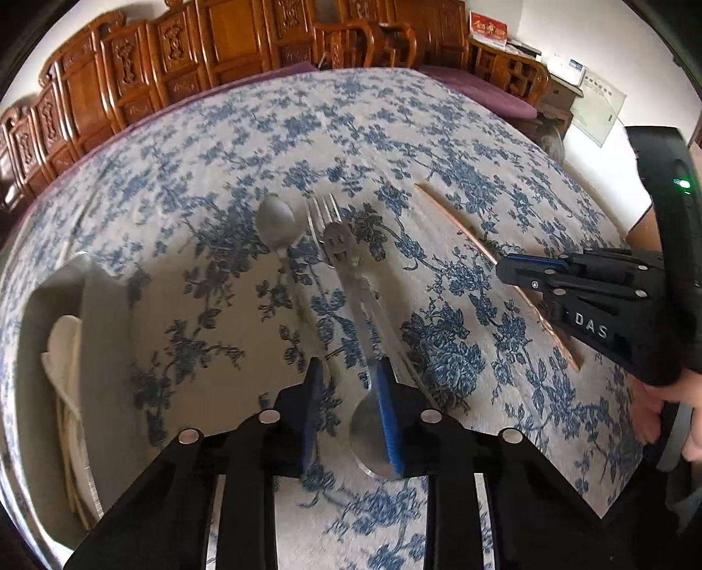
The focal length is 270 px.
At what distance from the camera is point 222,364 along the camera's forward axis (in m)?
0.15

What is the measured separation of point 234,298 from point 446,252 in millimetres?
154

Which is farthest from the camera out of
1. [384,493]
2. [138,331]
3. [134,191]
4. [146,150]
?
[146,150]

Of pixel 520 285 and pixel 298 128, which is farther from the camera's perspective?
pixel 298 128

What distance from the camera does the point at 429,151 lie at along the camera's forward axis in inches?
10.20

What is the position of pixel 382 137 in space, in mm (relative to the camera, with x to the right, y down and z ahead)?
(37, -187, 271)

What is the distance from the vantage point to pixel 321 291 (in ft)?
0.56

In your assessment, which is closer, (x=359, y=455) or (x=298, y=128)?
(x=359, y=455)

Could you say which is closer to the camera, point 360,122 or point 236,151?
point 236,151

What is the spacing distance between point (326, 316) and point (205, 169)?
0.23 m

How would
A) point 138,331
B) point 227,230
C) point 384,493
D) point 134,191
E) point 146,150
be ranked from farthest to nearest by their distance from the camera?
point 146,150, point 134,191, point 227,230, point 138,331, point 384,493

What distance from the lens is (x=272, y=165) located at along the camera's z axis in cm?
24.0

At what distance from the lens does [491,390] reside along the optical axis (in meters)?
0.14

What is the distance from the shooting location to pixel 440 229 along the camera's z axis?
7.90 inches

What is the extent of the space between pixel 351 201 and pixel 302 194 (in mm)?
43

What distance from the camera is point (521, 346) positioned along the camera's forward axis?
0.15m

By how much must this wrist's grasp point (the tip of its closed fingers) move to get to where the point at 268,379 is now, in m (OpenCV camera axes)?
(-0.046, 0.011, 0.013)

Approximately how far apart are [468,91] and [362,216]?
855 mm

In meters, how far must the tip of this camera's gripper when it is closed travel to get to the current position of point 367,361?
0.02

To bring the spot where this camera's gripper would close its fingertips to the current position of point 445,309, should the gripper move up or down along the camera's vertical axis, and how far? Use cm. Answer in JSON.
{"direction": "up", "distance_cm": 2.8}

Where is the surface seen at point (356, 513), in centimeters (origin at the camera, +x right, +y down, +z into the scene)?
(0.3, 11.3, 10.9)

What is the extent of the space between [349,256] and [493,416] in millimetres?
141

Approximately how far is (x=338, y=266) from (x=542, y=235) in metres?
0.20

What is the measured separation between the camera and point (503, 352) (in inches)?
6.04

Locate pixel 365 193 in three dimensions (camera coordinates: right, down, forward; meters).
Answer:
(0.012, -0.090, 0.218)

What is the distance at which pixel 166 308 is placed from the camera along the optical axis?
0.534 ft

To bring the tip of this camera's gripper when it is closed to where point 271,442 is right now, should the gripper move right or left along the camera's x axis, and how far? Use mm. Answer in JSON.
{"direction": "left", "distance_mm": 23}
